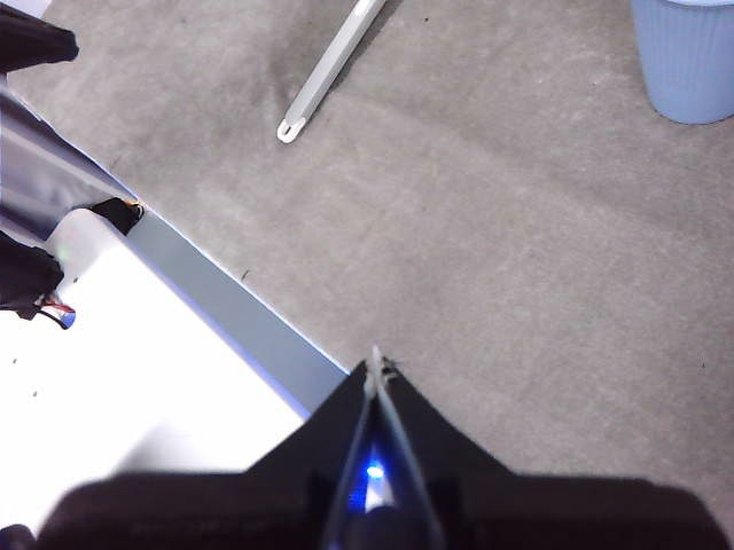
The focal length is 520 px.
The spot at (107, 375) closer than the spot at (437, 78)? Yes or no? no
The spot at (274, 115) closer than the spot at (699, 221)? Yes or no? no
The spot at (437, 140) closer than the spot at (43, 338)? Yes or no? yes
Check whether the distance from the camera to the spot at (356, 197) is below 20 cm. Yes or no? no
